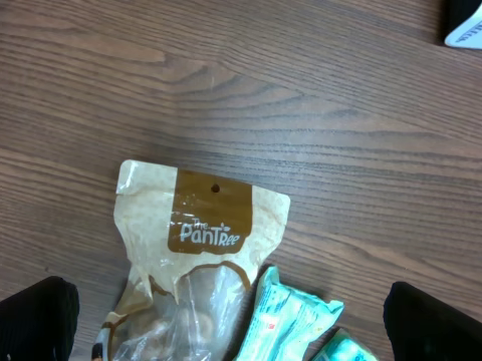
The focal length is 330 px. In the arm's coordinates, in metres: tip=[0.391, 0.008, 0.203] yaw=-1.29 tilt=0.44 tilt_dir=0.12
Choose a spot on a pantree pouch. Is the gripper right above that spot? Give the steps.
Pantree pouch: at (201, 222)
Where the gripper would land: (211, 221)
Offset right in the picture ≈ -0.008 m
Offset up in the picture ≈ -0.001 m
Picture right, in the arm's axes = (cos(yaw), sin(yaw)) = (cos(-1.29), sin(-1.29)) = (0.277, -0.961)
Picture up, in the arm's axes = (-sin(yaw), cos(yaw)) = (0.961, 0.277)
Move = offset right × picture right + offset up × picture up = -0.008 × (0.277, -0.961) + (-0.001) × (0.961, 0.277) = (-0.003, 0.007) m
New position = tip + move = (0.391, 0.008) + (-0.003, 0.007) = (0.388, 0.015) m
Distance to move = √((-0.003)² + 0.007²) = 0.008 m
Lined up (within 0.02 m)? 0.008 < 0.02, so yes
